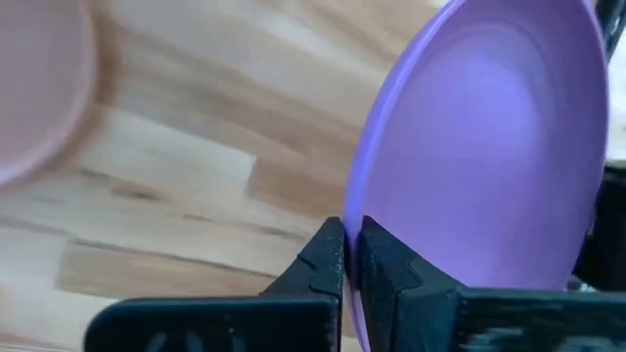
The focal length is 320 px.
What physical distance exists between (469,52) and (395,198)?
7.2 cm

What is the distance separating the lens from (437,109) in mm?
140

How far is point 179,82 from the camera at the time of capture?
0.717 ft

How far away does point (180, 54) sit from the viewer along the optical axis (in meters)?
0.215

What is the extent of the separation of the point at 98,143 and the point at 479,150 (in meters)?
0.236

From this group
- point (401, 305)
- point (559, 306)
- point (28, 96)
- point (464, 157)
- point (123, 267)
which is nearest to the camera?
point (559, 306)

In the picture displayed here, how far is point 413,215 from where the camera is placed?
0.146m

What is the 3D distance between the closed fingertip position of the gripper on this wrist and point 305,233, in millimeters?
160

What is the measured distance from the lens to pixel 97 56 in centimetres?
20.2

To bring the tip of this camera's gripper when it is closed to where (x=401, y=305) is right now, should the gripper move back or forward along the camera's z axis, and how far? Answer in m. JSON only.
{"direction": "back", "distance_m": 0.049}

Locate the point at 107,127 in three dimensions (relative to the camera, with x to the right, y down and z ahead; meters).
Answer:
(-0.142, -0.033, 0.211)

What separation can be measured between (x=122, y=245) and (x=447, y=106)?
23.2 centimetres

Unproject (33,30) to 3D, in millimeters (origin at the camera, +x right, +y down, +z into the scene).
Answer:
(-173, -89, 191)

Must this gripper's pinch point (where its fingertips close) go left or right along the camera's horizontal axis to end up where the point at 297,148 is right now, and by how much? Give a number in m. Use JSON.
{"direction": "left", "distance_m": 0.026}

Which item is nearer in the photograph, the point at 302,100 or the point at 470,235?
the point at 470,235

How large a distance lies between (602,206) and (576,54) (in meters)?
0.091

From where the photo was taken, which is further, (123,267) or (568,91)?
(123,267)

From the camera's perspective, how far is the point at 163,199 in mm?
230

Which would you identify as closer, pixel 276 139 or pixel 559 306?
pixel 559 306

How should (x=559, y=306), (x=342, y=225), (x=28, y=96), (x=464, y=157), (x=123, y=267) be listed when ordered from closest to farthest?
(x=559, y=306)
(x=342, y=225)
(x=464, y=157)
(x=28, y=96)
(x=123, y=267)

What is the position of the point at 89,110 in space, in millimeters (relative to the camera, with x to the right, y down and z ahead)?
(-150, -44, 207)

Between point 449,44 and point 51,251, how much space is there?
0.898 ft

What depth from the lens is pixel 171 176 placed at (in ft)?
0.749

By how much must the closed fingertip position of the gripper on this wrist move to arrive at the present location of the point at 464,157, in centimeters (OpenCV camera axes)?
(6.2, -2.8, 4.7)

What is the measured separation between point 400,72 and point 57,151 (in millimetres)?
224

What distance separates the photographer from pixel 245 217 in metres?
0.249

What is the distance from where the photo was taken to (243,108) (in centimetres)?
23.3
